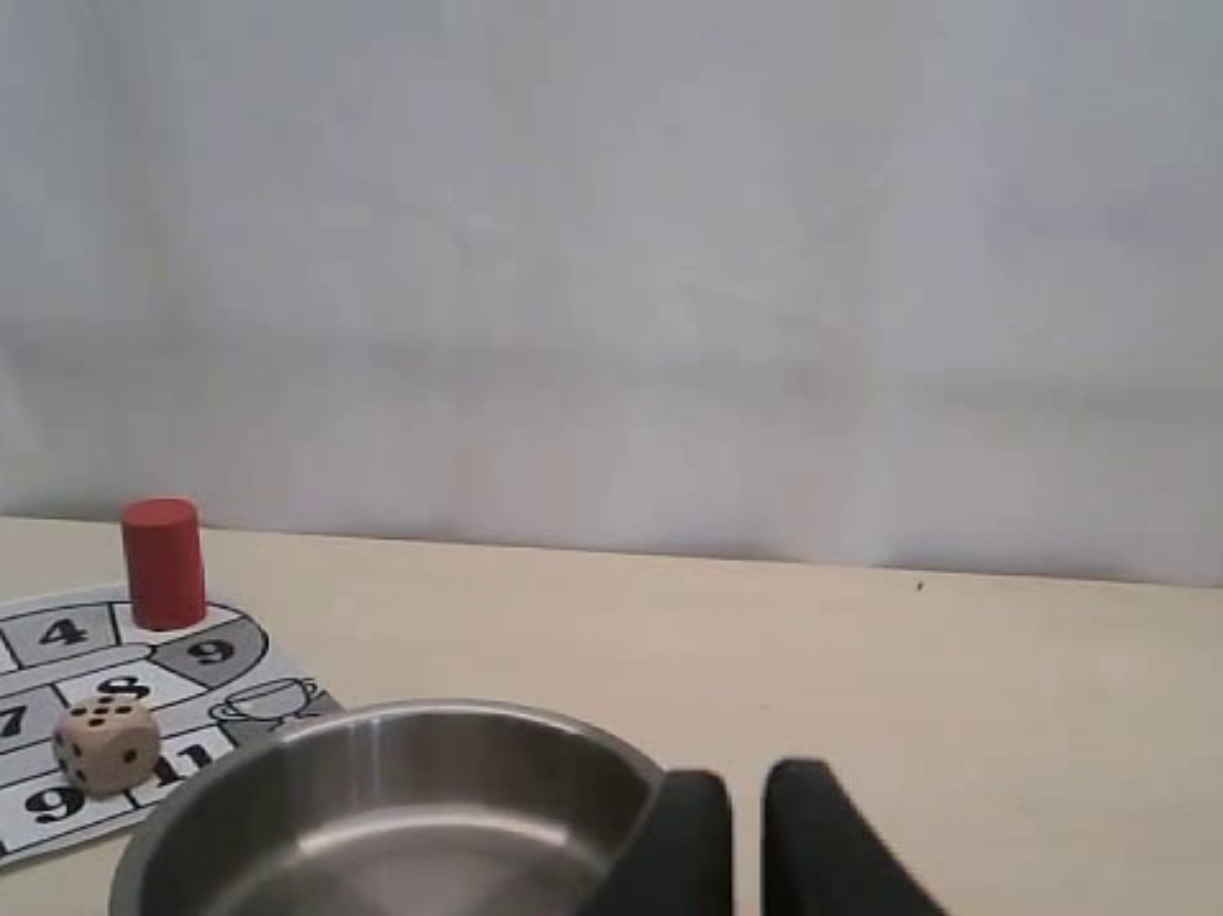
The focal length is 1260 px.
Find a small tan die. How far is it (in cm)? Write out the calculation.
Pixel: (103, 743)
Endpoints: (93, 700), (123, 790)
Span in the image = sqrt((123 - 93)^2 + (790 - 700)^2) = 95 px
Actual span ≈ 3.7 cm
Distance = focal length * actual span / span in the image = 1260 * 3.7 / 95 = 49.1 cm
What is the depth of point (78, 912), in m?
0.43
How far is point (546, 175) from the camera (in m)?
0.64
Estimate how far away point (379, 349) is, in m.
0.68
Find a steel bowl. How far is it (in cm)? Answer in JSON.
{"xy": [331, 896], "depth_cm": 44.0}
